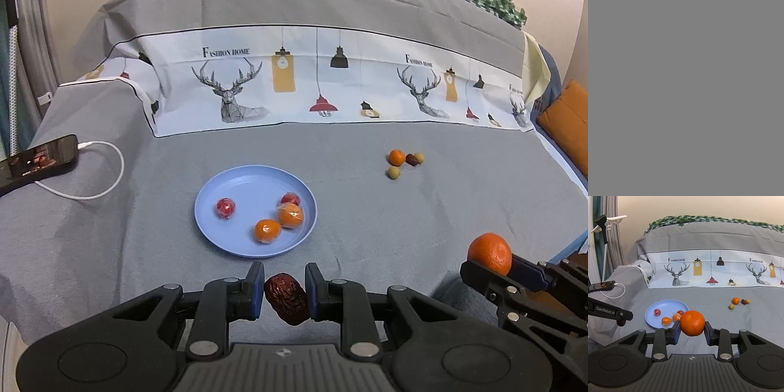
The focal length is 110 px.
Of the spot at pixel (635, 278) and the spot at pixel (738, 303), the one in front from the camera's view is the spot at pixel (738, 303).
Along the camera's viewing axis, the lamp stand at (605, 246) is 0.69 metres out.
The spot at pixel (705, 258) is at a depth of 0.77 metres.
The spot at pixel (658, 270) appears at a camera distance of 0.80 metres.
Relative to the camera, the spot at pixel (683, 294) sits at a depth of 0.66 metres.
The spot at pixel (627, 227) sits 0.92 metres from the camera.
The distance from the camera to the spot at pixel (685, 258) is 0.79 metres.
